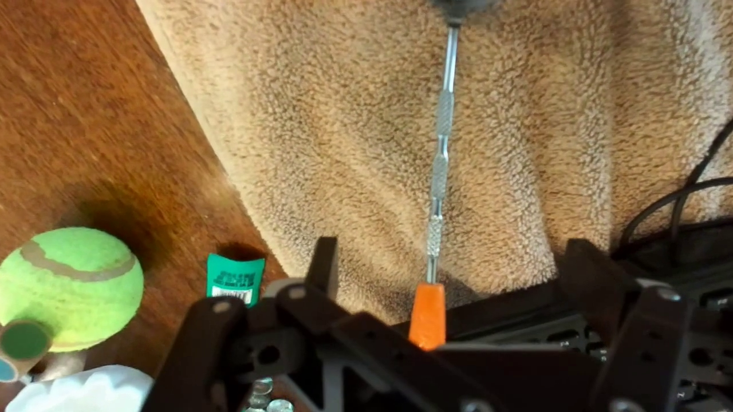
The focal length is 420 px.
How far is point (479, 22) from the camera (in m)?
0.176
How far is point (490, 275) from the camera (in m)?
0.224
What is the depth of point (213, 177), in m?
0.221
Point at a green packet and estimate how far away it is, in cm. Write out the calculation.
Location: (232, 276)
Edges: (207, 277), (260, 283)
Apparent size = √((260 − 207)² + (283 − 277)²) = 53 px
True size ≈ 3.0 cm
Depth = focal length × true size ÷ apparent size = 420 × 3.0 ÷ 53 = 23.8 cm
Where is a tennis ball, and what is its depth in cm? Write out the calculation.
Location: (72, 272)
Edges: (71, 228), (71, 351)
Apparent size = 351 − 228 = 123 px
True size ≈ 6.0 cm
Depth = focal length × true size ÷ apparent size = 420 × 6.0 ÷ 123 = 20.5 cm
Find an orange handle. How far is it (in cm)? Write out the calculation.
Location: (428, 308)
Edges: (411, 316), (445, 316)
Apparent size = 445 − 411 = 34 px
True size ≈ 1.5 cm
Depth = focal length × true size ÷ apparent size = 420 × 1.5 ÷ 34 = 18.5 cm
